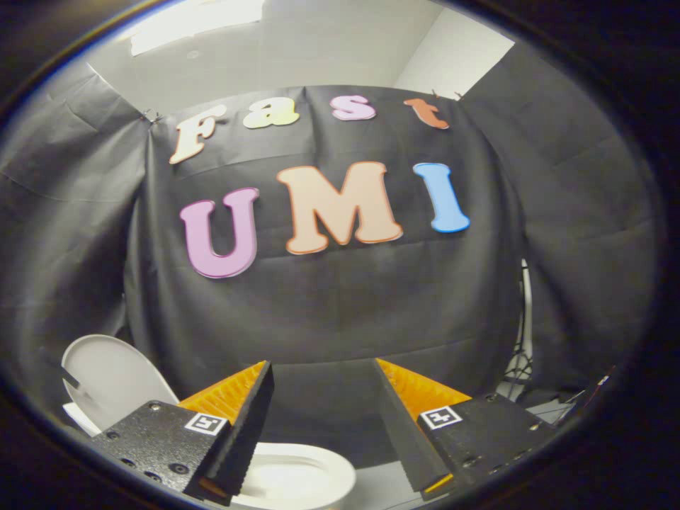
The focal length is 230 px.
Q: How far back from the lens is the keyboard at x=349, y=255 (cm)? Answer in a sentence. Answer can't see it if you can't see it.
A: can't see it
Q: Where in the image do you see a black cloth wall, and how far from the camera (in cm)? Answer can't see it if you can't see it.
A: x=325, y=312, 63.8 centimetres
